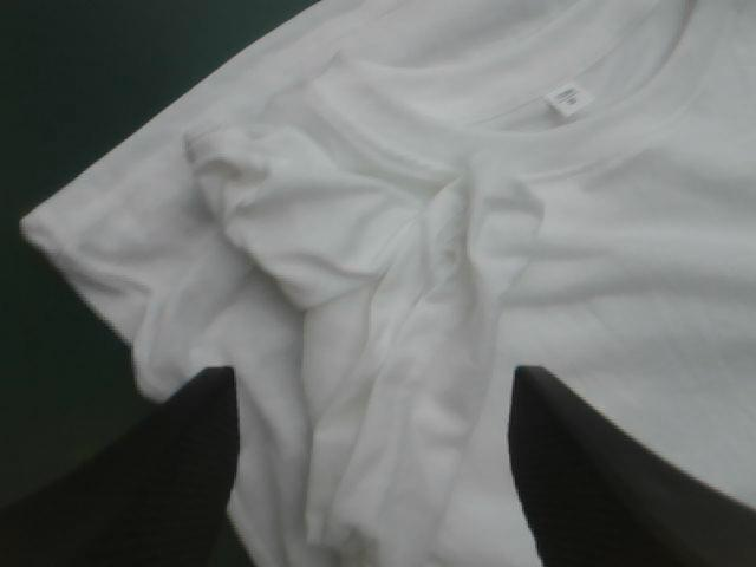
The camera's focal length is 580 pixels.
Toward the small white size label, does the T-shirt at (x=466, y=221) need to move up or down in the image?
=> up
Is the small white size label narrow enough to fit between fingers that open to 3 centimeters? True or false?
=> True
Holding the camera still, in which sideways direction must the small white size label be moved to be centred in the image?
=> left
